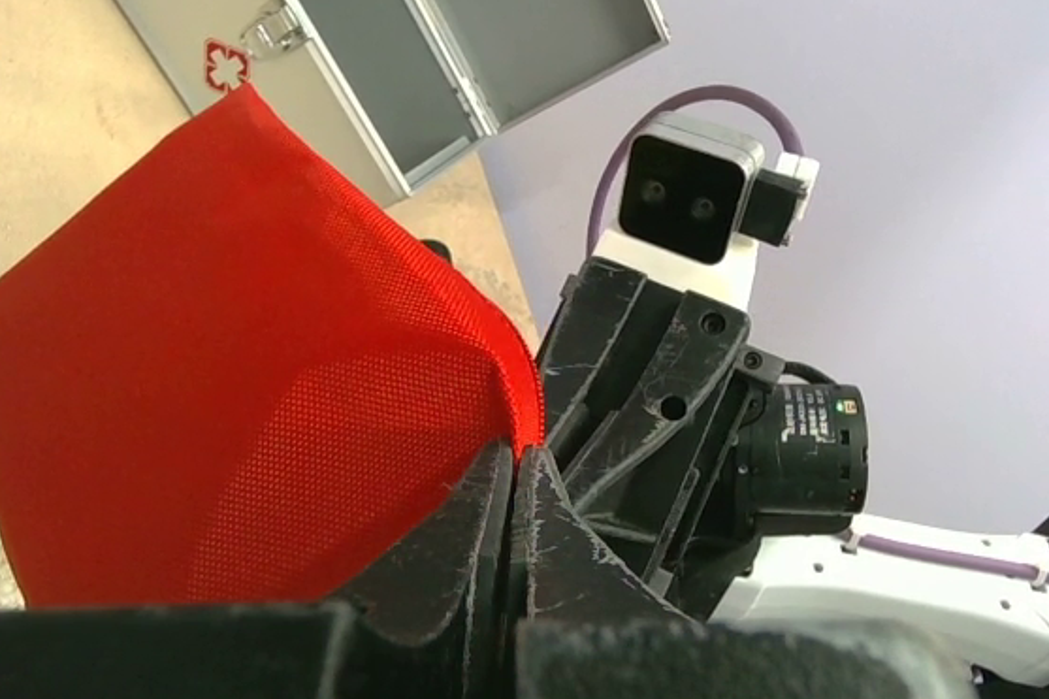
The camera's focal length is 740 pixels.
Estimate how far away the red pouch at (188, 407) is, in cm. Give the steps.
Physical span ≈ 12.5 cm
Endpoints: (4, 541), (416, 243)
Apparent span = √((416 - 4)² + (541 - 243)²) = 508 px
Distance from the camera = focal length · physical span / apparent span = 740 · 12.5 / 508 = 18.2 cm
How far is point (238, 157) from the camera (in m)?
0.208
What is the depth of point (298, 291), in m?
0.182
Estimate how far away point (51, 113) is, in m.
0.409
